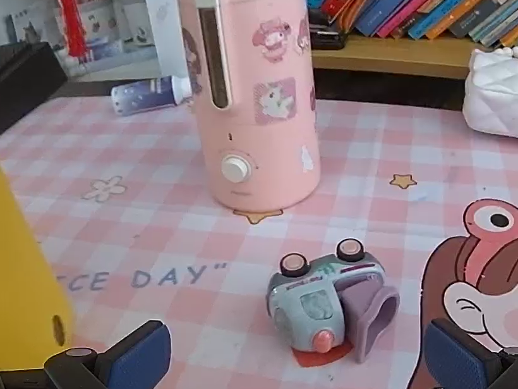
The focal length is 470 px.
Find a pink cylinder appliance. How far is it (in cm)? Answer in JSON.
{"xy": [246, 31], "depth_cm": 25.3}
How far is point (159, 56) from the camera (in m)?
0.495
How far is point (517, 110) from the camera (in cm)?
35.6
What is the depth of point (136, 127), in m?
0.460
